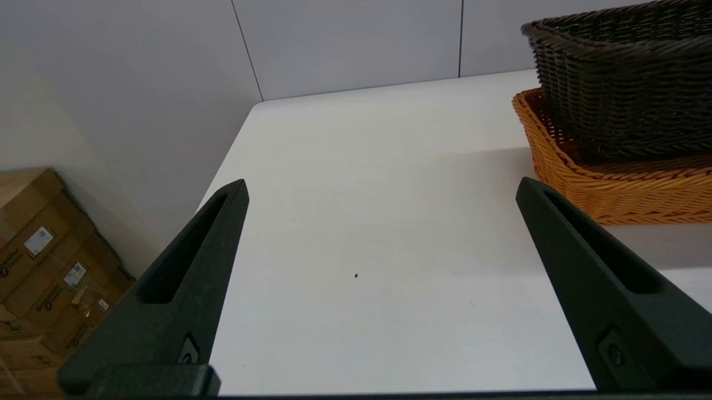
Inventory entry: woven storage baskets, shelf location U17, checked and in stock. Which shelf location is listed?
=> Shelf location U17
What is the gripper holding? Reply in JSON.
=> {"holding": null}
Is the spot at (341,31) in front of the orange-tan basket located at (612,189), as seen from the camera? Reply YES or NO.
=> NO
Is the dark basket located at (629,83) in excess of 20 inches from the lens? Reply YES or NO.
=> NO
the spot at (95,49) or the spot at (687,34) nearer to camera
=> The spot at (687,34) sits closer.
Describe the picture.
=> A robot gripper's two dark jaws are open over a mostly bare white table, with two stacked woven baskets at the right and cardboard boxes at the lower left.
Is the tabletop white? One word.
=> Yes
